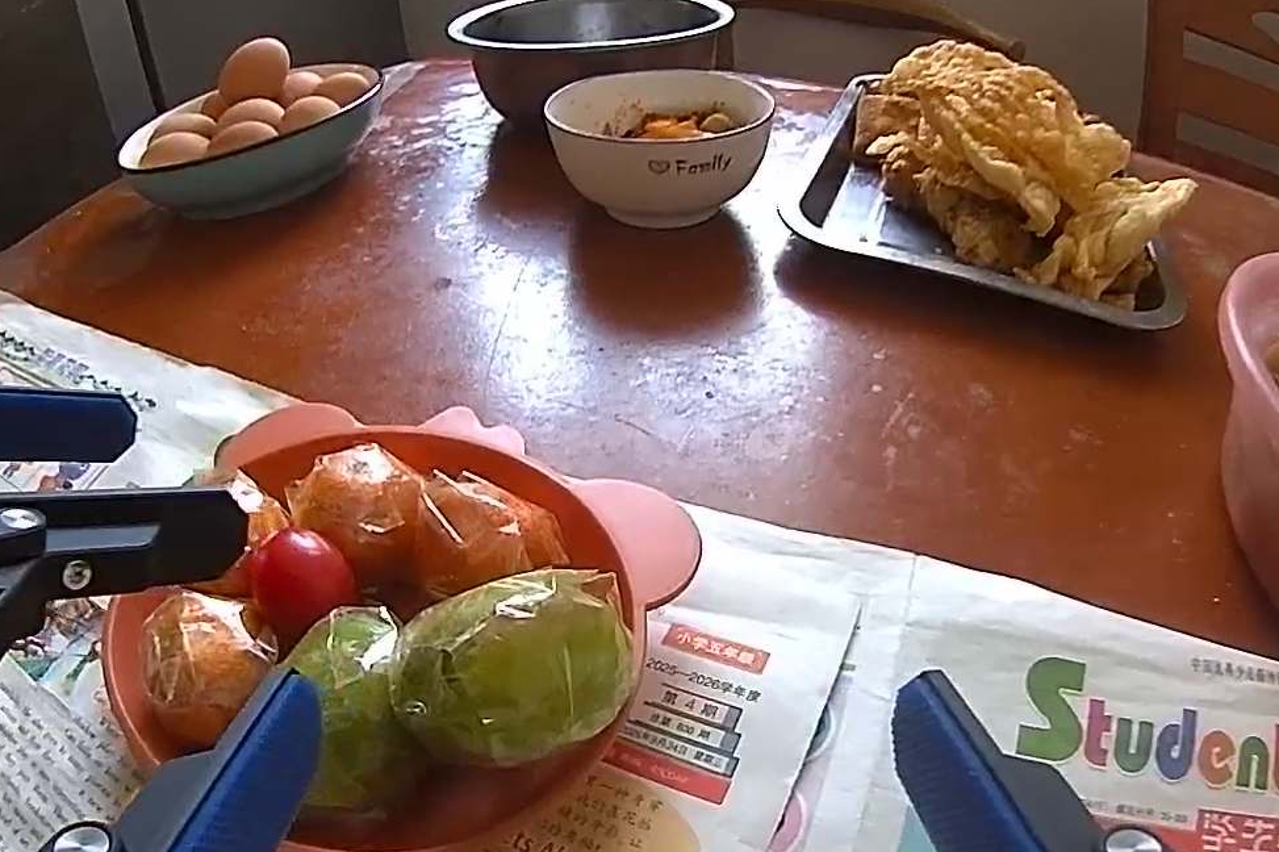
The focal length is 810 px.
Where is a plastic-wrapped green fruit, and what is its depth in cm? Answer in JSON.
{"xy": [517, 667], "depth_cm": 15.6}
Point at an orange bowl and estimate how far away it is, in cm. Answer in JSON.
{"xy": [626, 530], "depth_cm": 22.0}
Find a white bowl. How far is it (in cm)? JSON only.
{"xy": [663, 186], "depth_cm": 35.5}
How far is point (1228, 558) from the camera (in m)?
0.22
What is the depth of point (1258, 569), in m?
0.21
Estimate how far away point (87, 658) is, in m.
0.22
